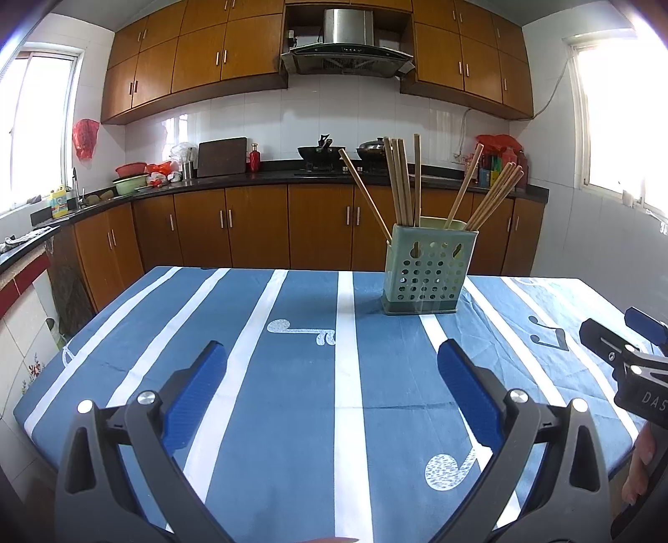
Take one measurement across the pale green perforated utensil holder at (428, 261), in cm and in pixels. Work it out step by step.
True span ≈ 15.2 cm
Edges: (423, 314), (435, 217)
Apparent span = sqrt((435 - 423)^2 + (314 - 217)^2) = 98 px
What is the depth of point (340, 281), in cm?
47.9
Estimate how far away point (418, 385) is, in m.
0.25
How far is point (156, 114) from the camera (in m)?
1.52
